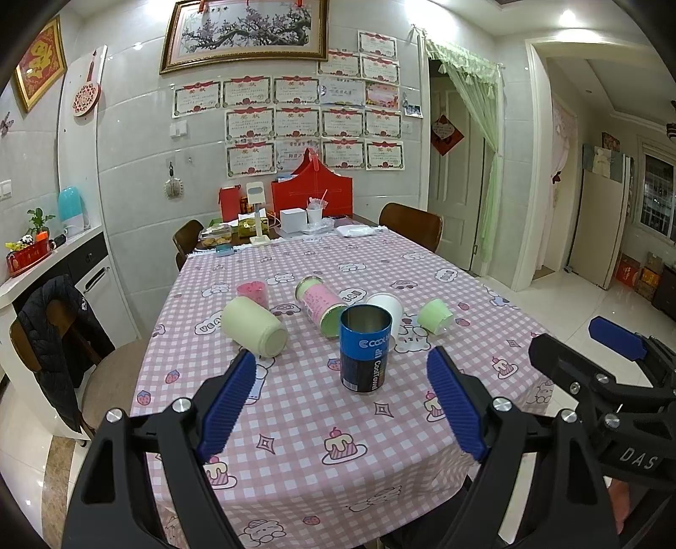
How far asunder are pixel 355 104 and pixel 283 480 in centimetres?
170.8

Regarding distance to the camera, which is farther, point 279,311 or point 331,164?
point 331,164

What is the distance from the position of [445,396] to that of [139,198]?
1.631 metres

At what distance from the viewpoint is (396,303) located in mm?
456

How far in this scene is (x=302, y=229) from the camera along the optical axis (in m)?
1.102

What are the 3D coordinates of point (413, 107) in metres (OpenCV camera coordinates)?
(0.499, -1.196, 1.429)

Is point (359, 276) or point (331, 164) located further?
point (331, 164)

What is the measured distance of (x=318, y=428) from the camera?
11.58 inches

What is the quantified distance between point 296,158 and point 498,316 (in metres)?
1.305

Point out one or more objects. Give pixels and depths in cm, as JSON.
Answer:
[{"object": "upright blue can", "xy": [366, 349], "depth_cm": 30.5}, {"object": "counter", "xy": [296, 427], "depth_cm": 29.4}]

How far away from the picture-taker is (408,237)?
1.148 meters

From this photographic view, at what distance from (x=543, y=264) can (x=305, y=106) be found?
322.2 centimetres

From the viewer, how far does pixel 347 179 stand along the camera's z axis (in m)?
1.309

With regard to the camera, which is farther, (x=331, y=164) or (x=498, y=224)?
(x=498, y=224)

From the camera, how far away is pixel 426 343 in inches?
17.52

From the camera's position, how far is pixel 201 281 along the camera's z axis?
67.0 cm

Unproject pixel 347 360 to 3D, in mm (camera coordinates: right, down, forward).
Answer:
(9, 99, 324)

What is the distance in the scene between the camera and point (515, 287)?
6.763 feet
